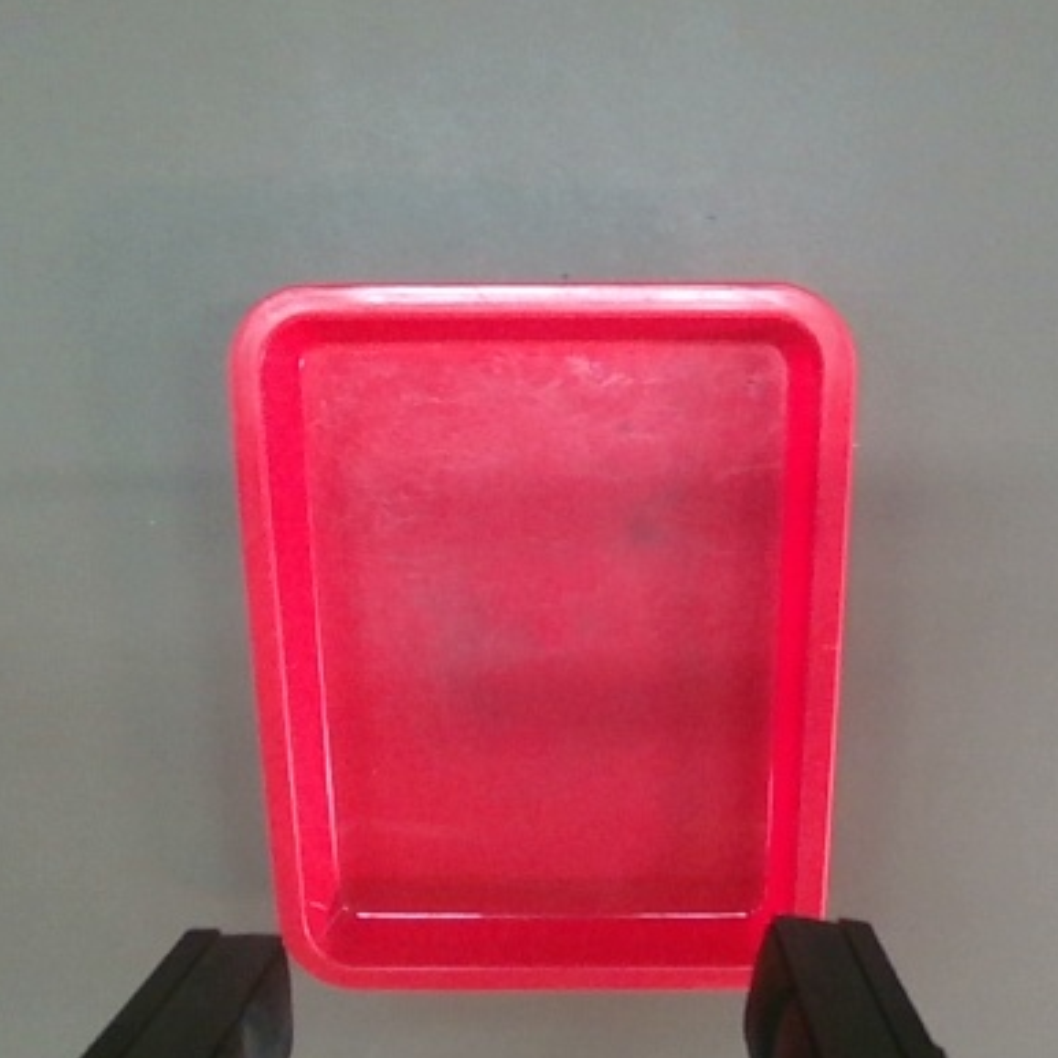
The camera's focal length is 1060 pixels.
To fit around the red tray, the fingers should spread 10 in.
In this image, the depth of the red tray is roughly 19 in.
